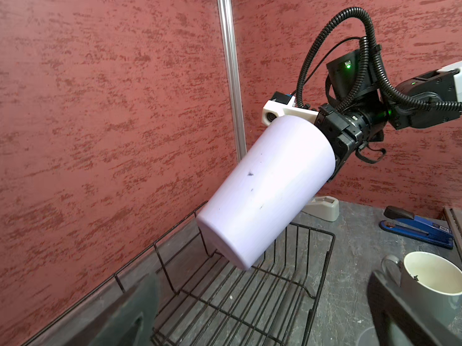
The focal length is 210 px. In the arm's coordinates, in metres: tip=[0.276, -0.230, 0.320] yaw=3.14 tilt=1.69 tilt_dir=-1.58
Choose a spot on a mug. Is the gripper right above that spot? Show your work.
Mug: pixel (426, 265)
Going straight down, the gripper lands: below the picture
Offset right in the picture ≈ 0.275 m
Offset up in the picture ≈ 0.223 m
Picture right, in the arm's axes = (cos(yaw), sin(yaw)) = (cos(3.14), sin(3.14)) = (-1.000, 0.002)
Picture up, in the arm's axes = (-sin(yaw), cos(yaw)) = (-0.002, -1.000)
Move = offset right × picture right + offset up × picture up = 0.275 × (-1.000, 0.002) + 0.223 × (-0.002, -1.000) = (-0.275, -0.222) m
Target = tip + move = (0.276, -0.230) + (-0.275, -0.222) = (0.001, -0.452) m
Distance to move = √((-0.275)² + (-0.222)²) = 0.353 m
Lined up (within 0.02 m)? 0.353 ≥ 0.02, so no
